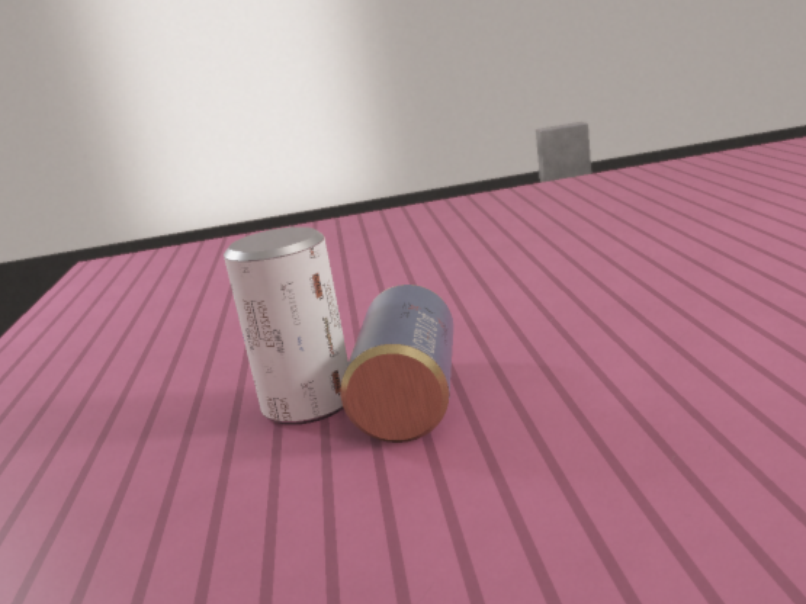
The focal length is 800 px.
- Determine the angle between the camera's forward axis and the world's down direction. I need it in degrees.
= 72
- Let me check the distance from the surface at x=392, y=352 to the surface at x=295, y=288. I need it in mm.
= 82
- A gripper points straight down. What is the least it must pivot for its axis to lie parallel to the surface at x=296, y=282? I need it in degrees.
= 0
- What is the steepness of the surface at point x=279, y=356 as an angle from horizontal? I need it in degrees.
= 90
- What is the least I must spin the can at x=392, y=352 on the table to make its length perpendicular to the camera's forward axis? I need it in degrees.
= 85
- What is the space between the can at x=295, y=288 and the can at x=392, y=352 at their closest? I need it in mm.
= 7
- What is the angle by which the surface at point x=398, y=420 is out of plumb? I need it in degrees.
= 0
